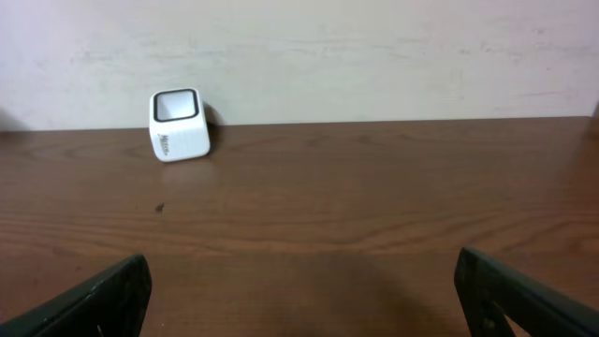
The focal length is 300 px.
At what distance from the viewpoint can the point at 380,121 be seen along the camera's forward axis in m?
0.595

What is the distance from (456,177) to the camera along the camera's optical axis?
0.420 metres

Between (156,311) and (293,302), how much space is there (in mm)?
121

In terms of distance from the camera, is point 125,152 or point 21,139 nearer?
point 125,152

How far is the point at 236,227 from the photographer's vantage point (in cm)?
35.4

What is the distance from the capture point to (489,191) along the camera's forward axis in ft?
1.277

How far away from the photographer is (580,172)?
415mm

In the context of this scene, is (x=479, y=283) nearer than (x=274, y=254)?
Yes

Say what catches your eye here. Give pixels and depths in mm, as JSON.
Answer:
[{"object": "scanner", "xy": [180, 124], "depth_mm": 476}]

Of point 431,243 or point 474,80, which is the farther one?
point 474,80

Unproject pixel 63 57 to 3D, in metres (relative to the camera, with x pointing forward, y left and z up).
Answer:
(0.560, 0.435, 0.204)

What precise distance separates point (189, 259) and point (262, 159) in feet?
0.702

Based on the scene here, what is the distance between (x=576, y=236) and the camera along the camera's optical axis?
1.038ft

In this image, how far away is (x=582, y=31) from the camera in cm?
49.9

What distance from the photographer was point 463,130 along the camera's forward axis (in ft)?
1.780

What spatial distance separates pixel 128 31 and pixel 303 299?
0.537 meters

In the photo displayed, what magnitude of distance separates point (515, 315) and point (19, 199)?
565mm

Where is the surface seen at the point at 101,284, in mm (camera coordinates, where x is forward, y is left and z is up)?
(74, 48, -29)
